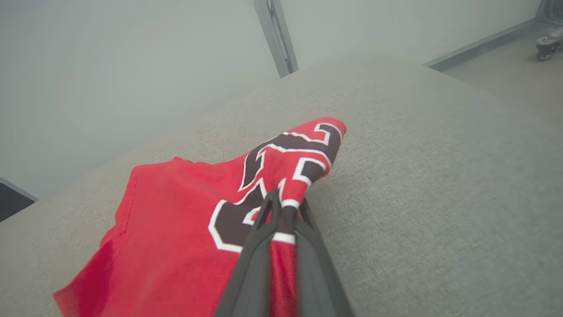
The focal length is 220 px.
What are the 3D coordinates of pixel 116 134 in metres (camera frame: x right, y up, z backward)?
(-0.495, 0.128, -0.646)

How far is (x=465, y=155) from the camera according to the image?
0.16 meters

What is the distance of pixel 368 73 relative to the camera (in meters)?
0.29

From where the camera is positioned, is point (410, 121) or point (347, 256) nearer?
point (347, 256)

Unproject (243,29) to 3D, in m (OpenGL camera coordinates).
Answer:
(-0.095, 0.371, -0.545)

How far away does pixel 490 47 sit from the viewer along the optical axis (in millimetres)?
773

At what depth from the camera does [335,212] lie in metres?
0.16

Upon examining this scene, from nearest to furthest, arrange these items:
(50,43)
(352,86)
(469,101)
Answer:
(469,101) → (352,86) → (50,43)

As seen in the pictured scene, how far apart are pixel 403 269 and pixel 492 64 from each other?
100.9 centimetres

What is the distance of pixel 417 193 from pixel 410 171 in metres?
0.02

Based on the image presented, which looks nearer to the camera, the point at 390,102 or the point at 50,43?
the point at 390,102

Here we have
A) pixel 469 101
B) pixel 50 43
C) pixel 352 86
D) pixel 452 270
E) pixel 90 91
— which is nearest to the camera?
pixel 452 270

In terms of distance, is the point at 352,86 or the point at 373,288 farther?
the point at 352,86

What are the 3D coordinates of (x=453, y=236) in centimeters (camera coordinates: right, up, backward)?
(10.1, -3.5, -12.6)

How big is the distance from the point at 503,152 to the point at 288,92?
9.85 inches

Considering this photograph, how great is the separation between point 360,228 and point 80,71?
2.403 feet

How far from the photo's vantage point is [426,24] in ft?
2.09

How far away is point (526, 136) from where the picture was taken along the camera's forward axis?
6.11 inches

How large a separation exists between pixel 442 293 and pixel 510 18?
108.7 centimetres

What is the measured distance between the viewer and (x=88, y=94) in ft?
1.84

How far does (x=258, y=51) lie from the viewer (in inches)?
23.04

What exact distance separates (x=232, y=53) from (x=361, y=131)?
1.647 feet

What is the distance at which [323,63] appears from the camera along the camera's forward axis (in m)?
0.36
